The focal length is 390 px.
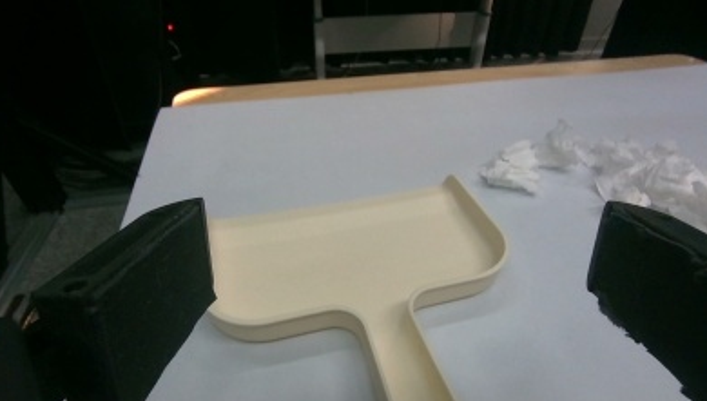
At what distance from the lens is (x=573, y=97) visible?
44.3cm

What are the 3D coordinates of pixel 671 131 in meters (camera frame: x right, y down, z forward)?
(0.315, -0.068, 0.379)

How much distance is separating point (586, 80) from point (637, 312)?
1.650 ft

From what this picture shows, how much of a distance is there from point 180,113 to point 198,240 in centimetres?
35.4

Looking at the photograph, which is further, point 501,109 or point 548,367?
point 501,109

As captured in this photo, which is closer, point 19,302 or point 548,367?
point 548,367

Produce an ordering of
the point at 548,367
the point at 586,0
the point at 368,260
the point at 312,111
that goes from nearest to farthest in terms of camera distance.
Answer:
1. the point at 548,367
2. the point at 368,260
3. the point at 312,111
4. the point at 586,0

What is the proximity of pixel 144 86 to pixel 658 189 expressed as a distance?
54.02 inches

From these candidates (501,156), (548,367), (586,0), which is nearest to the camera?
(548,367)

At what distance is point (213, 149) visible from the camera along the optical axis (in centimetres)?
34.0

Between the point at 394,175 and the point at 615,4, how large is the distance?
2.628 meters

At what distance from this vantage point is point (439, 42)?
1759 mm

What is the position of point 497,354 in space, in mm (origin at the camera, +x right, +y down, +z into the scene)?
(70, 75, 190)

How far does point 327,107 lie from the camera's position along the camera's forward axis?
1.336 feet

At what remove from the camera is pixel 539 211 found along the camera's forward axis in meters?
0.278

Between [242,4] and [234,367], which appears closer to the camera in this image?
[234,367]

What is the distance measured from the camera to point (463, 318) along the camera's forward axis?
0.206 metres

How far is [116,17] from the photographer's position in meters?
1.117

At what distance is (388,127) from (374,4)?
4.922 feet

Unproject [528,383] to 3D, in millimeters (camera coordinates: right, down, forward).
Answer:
(80, 84, 178)

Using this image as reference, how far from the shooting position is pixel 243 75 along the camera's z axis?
178.0 centimetres

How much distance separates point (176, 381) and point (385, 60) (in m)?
1.979

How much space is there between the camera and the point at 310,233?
256 mm
